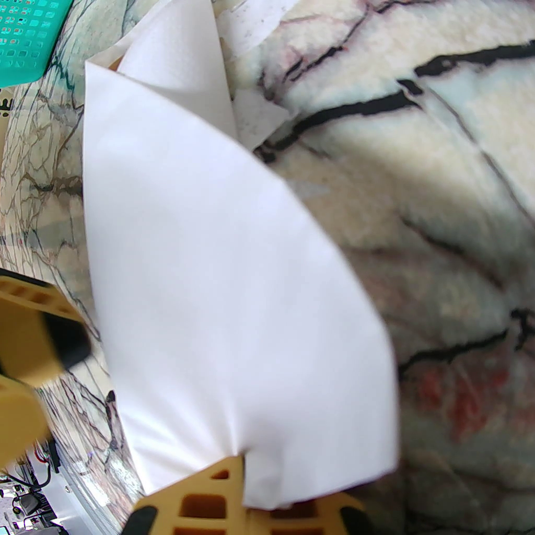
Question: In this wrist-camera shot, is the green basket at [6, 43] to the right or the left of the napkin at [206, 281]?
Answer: left

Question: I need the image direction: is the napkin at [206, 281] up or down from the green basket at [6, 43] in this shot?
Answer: down

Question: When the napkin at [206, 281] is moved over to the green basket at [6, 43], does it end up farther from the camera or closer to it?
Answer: farther

